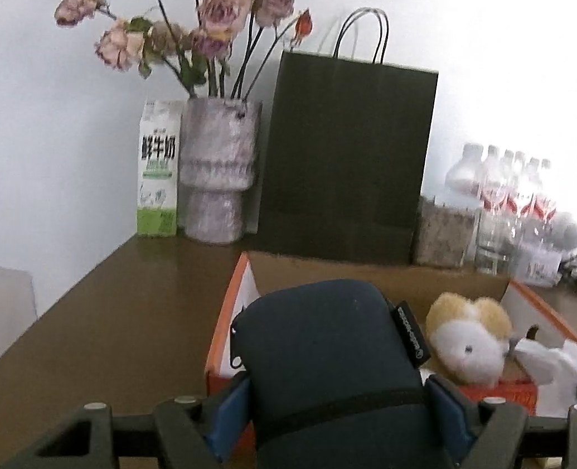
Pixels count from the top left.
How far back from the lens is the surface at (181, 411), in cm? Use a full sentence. From the lens, the surface at (181, 411) is about 9.5 cm away.
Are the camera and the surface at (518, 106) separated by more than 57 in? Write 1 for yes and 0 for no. 0
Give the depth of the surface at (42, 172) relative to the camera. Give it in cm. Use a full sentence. The distance between the lens and the surface at (42, 172) is 81.0 cm.
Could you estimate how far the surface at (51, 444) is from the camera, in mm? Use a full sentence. The surface at (51, 444) is at a depth of 72 mm.
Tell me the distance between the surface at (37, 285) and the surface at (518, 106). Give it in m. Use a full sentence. Measured in 3D, the distance from the surface at (37, 285) to the surface at (518, 106) is 1.143 m.
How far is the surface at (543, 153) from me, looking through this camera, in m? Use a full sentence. Measured from the camera, the surface at (543, 153) is 0.727 m away.
